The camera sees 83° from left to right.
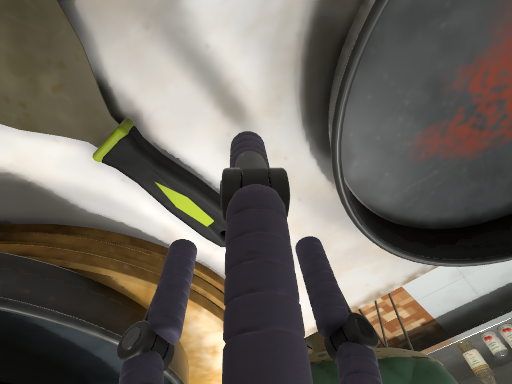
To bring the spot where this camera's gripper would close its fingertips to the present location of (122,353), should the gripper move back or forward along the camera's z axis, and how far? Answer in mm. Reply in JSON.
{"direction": "back", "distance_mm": 32}

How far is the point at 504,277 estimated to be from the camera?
1687 millimetres

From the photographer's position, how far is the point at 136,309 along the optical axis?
0.695 ft

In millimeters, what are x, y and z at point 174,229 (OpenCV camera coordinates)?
(-68, 31, 241)

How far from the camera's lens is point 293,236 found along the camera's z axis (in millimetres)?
256

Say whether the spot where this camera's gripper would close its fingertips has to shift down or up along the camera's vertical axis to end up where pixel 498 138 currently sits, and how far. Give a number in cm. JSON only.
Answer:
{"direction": "up", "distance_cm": 5.7}

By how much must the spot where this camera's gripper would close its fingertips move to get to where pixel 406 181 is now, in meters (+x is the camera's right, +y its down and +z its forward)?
(0.123, -0.026, 0.097)

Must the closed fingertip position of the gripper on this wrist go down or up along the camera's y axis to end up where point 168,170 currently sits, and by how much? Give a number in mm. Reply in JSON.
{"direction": "up", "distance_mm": 32}

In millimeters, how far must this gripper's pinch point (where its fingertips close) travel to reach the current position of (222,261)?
147

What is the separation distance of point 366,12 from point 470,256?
210 millimetres

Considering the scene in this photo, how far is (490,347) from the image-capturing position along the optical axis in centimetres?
157.7

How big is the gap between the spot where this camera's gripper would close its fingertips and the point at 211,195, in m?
0.08

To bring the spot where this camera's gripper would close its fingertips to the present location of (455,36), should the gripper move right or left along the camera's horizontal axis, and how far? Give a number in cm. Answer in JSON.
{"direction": "right", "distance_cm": 12.2}

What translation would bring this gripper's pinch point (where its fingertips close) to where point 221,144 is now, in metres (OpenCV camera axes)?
(-0.020, -0.051, 0.072)

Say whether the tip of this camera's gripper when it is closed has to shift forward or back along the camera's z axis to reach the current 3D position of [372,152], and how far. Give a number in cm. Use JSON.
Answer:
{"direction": "forward", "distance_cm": 8.1}

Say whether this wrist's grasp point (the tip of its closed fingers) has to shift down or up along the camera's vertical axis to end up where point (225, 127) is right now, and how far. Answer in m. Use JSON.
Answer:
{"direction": "up", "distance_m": 0.061}

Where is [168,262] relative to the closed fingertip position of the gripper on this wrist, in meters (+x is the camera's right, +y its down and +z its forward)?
(-0.036, 0.014, 0.000)

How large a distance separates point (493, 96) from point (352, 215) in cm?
12.4

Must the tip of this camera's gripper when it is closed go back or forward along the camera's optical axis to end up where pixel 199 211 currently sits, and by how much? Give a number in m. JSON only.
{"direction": "forward", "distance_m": 0.078}

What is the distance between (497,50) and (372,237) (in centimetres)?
13.9
